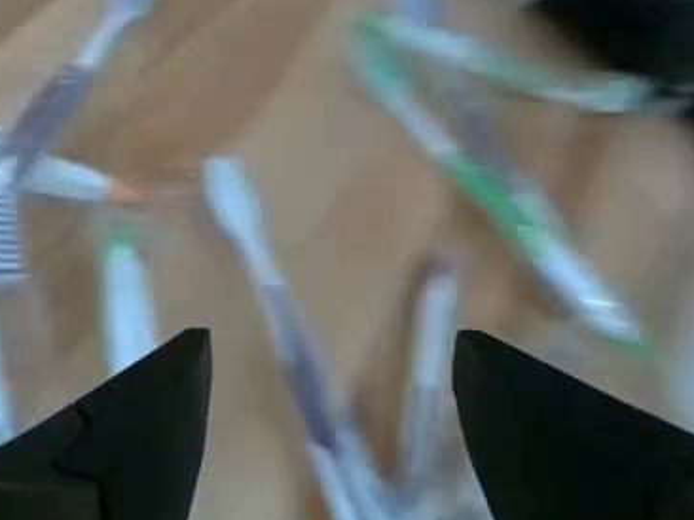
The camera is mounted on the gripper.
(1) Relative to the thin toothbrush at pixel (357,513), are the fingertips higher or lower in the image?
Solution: higher
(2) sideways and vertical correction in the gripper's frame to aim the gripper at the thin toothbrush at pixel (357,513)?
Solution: right by 17 millimetres / down by 98 millimetres
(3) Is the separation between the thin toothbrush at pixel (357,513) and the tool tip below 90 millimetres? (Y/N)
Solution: N
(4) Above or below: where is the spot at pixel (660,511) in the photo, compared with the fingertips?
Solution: below
